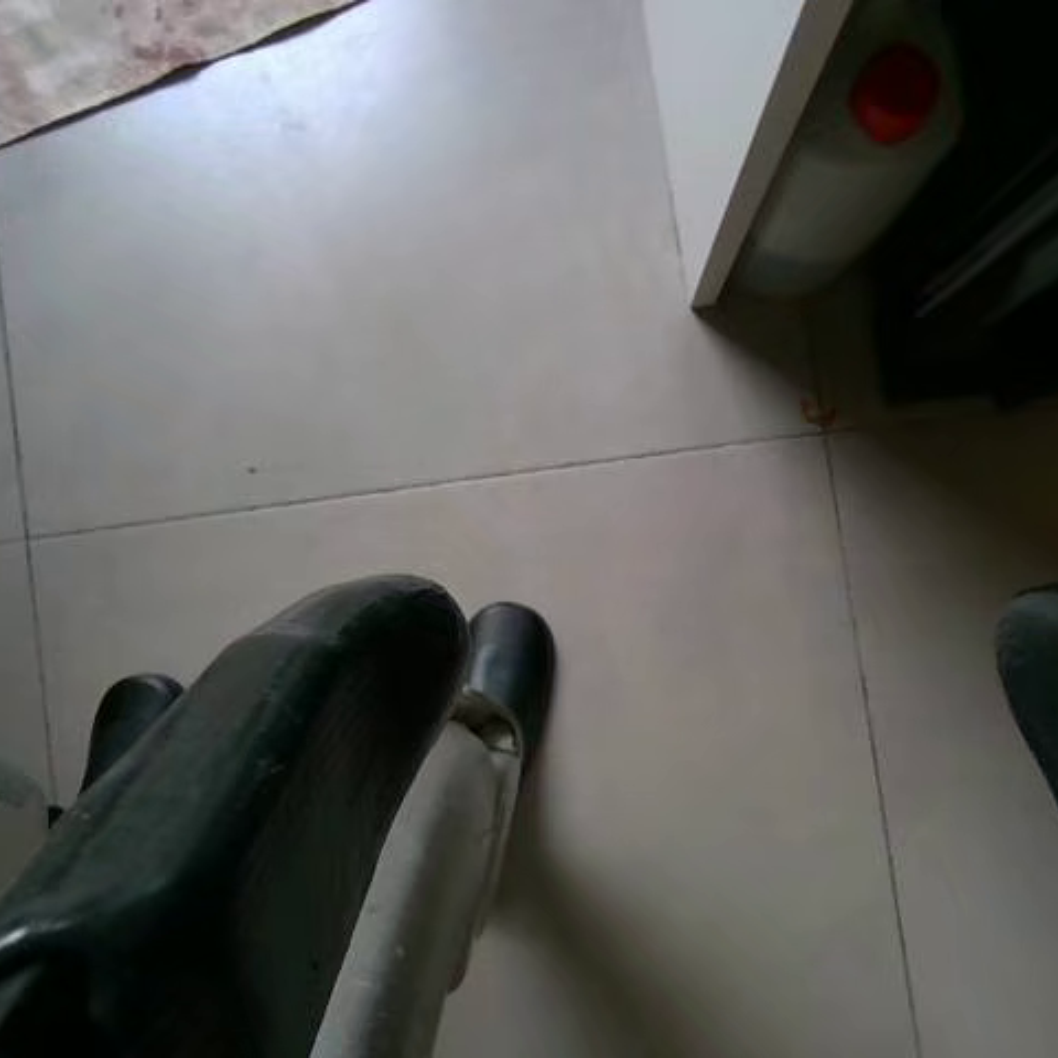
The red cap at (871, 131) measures 1.8 in across.
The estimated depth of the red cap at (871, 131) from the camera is 17.1 in.
